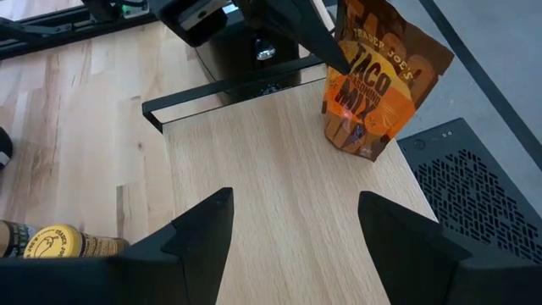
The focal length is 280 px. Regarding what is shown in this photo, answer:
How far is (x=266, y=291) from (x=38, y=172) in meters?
0.427

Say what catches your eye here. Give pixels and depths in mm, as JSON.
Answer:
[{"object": "orange seasoning packet", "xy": [372, 80], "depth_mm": 173}]

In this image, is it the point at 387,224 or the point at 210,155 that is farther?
the point at 210,155

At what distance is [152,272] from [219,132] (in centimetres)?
21.3

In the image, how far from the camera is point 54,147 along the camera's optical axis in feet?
1.433

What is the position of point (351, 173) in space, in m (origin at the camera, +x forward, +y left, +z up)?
(0.227, -0.065, -0.015)

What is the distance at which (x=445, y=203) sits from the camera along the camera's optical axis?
517 mm

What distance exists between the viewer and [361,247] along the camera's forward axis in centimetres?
20.3

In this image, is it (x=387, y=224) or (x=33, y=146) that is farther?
(x=33, y=146)

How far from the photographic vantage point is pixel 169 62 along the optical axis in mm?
491

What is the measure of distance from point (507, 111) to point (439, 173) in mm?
999

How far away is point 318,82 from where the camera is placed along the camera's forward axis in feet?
0.874

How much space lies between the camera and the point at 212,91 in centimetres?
23.1

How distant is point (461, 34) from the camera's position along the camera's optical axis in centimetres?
141.3

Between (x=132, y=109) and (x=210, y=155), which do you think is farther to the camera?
(x=132, y=109)

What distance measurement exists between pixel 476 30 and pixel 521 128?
0.588 meters

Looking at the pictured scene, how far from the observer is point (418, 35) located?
0.130 metres

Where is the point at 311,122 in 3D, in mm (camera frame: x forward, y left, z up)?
(250, -35, 29)
